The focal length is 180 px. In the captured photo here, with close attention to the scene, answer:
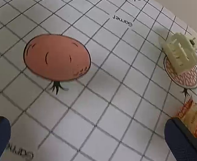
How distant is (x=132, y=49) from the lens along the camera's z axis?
0.765 feet

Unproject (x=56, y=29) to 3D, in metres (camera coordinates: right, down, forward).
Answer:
(-0.049, -0.060, 0.207)

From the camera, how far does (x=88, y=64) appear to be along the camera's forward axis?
19.9 cm

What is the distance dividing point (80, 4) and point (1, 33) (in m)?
0.12

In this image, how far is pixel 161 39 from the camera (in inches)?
10.43

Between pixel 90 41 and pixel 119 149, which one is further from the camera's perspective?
pixel 90 41

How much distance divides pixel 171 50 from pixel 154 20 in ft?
0.22

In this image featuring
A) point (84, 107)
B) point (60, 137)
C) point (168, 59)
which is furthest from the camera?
point (168, 59)

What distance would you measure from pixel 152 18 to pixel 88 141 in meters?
0.22

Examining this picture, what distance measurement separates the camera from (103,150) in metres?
0.16

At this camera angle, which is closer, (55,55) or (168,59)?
(55,55)

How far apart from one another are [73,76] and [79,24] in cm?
7.6

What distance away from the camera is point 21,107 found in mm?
154

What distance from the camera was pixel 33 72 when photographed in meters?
0.17

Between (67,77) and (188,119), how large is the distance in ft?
0.47

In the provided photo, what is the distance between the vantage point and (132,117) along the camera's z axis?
0.616 feet

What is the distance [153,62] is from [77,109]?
12.3 centimetres

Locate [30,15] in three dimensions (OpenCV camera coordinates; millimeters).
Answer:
(-83, -80, 204)

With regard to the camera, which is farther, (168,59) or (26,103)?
(168,59)

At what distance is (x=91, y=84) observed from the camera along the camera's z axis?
0.19 metres

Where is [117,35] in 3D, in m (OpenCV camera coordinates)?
(0.026, -0.058, 0.235)

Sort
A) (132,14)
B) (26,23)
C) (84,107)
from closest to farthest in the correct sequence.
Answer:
(84,107), (26,23), (132,14)

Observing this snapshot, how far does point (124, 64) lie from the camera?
217mm
